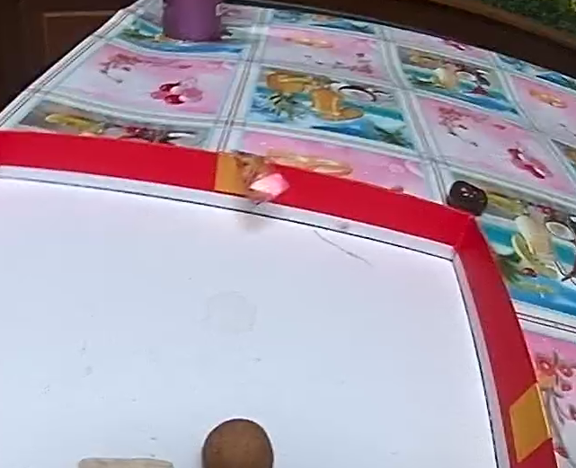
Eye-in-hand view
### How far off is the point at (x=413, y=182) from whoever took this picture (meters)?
Approximately 0.36 m.

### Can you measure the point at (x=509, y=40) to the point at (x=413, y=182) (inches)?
It's about 47 in.

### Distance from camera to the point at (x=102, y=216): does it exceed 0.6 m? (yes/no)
No.

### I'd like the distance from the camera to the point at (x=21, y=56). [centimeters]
Roughly 133 cm from the viewpoint.

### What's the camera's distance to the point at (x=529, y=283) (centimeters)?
30 cm, roughly.

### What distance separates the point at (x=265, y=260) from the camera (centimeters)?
About 25 cm from the camera.

